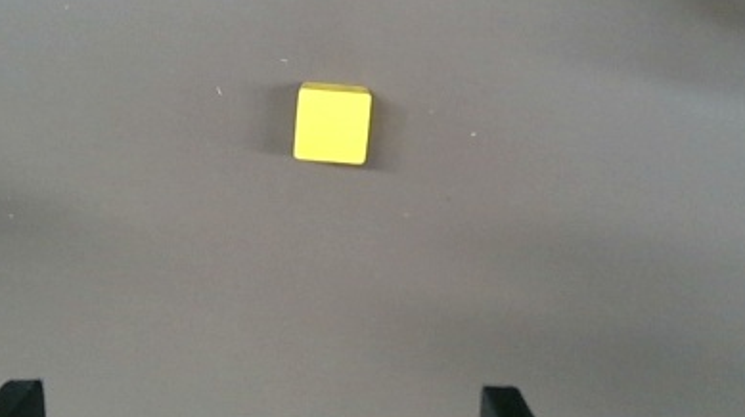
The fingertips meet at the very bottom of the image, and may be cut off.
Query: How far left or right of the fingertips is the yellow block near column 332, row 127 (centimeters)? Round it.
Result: right: 2cm
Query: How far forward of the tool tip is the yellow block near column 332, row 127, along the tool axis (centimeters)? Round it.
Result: 35cm
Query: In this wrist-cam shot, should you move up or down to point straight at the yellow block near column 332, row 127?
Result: up
